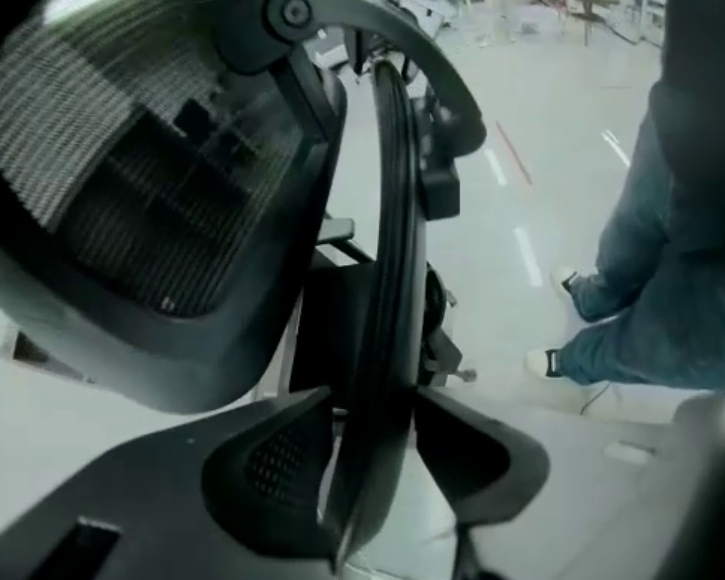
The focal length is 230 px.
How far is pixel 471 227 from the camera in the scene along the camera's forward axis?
3.855 ft

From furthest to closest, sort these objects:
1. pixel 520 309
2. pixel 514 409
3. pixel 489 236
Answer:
pixel 489 236 > pixel 520 309 > pixel 514 409

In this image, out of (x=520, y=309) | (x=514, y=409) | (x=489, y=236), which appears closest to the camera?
(x=514, y=409)

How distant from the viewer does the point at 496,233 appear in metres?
1.096

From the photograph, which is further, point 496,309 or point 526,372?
point 496,309

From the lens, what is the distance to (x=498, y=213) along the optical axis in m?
1.125

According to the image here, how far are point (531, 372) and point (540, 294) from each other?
1.194 feet

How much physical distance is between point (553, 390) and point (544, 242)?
722mm

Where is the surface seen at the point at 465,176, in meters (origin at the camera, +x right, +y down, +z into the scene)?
(0.670, -0.743, 1.301)

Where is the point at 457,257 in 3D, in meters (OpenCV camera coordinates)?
(0.512, -0.175, 1.155)

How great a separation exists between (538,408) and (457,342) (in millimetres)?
464

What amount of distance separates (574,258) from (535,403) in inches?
28.45

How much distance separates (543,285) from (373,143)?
1774 millimetres

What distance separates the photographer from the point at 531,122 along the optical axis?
120.0 cm

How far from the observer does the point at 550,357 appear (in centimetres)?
76.3

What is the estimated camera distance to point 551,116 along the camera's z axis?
1.133 metres

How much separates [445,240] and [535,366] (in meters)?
0.786

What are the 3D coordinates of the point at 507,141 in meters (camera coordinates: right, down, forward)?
(1.015, -1.037, 1.243)

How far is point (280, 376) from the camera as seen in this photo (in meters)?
1.004

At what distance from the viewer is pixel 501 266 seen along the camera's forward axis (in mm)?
1035

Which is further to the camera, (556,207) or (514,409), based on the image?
(556,207)

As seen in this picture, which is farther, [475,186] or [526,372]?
[475,186]

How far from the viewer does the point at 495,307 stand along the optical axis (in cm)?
98.6
